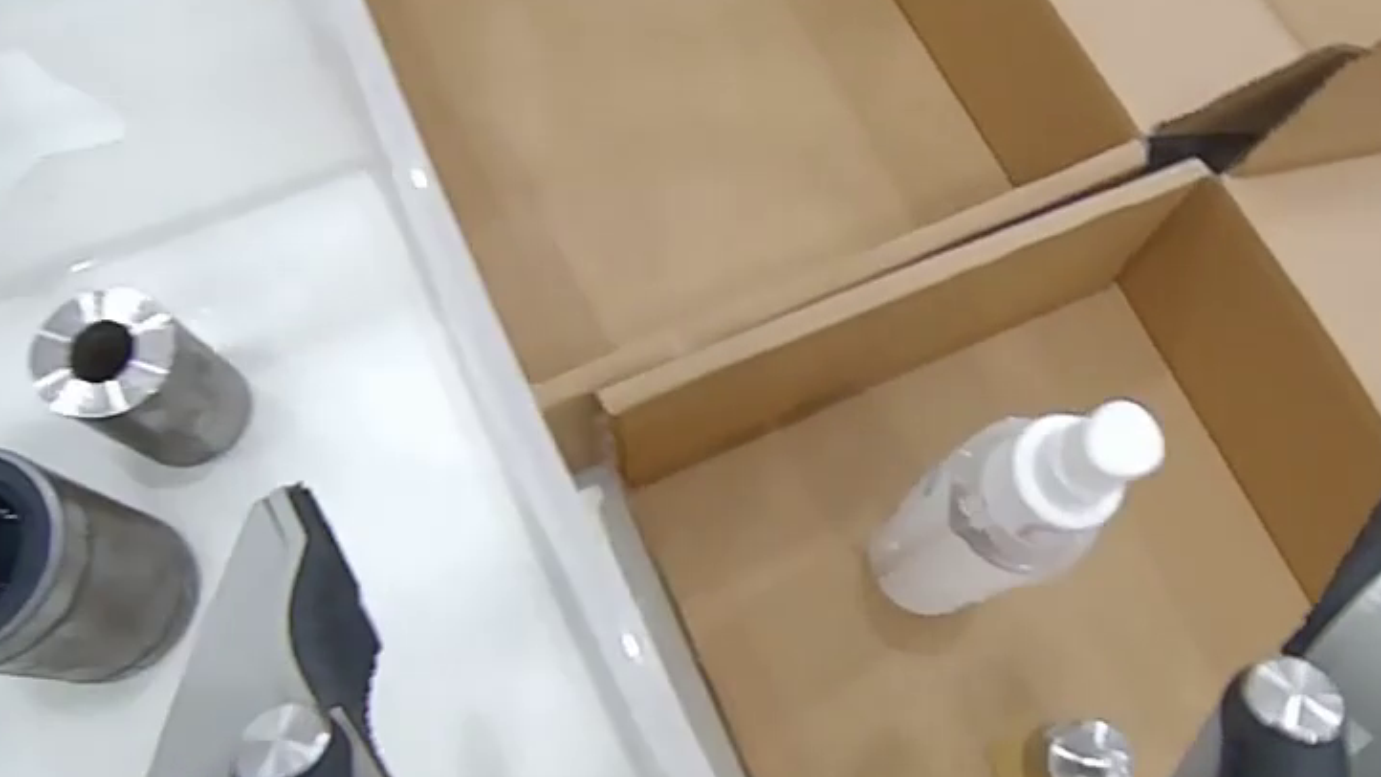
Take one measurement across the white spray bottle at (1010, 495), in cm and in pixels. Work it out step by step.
Real span ~ 3.8 cm
Opposite edges: (968, 441), (1067, 569)
Span in pixels = sqrt((1067 - 968)**2 + (569 - 441)**2) = 162 px
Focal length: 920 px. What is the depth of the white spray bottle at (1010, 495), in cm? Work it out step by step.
Depth = focal length * real span / span in pixels = 920 * 3.8 / 162 = 21.6 cm
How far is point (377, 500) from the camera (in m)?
0.289
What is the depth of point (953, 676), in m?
0.293
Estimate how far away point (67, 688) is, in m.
0.258
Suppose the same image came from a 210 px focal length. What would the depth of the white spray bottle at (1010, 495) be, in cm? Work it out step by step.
Depth = focal length * real span / span in pixels = 210 * 3.8 / 162 = 4.9 cm
